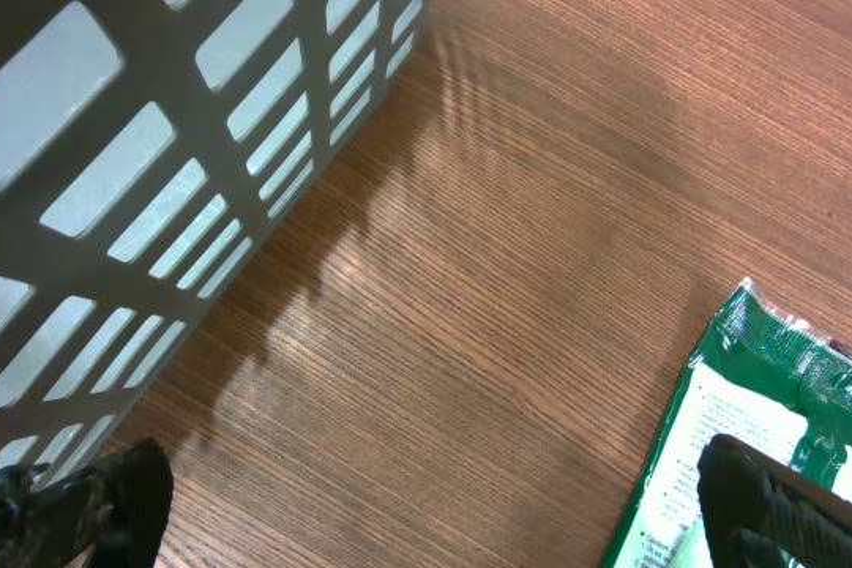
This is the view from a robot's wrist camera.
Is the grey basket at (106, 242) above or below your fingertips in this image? above
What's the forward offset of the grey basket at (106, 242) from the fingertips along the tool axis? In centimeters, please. approx. 2.2 centimeters
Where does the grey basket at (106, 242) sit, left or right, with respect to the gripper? left
